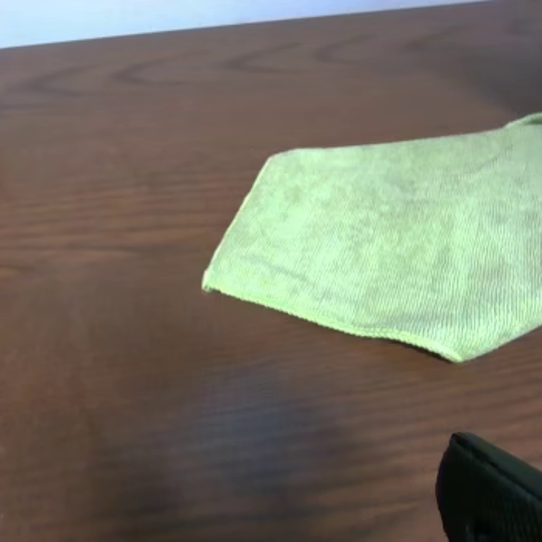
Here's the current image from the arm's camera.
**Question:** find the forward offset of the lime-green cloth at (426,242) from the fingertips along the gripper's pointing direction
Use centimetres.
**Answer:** About 23.0 centimetres.

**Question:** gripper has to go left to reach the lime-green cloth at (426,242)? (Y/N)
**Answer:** N.

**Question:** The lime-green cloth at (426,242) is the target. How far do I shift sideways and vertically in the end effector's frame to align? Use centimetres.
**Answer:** 14.3 centimetres right and 4.8 centimetres down.

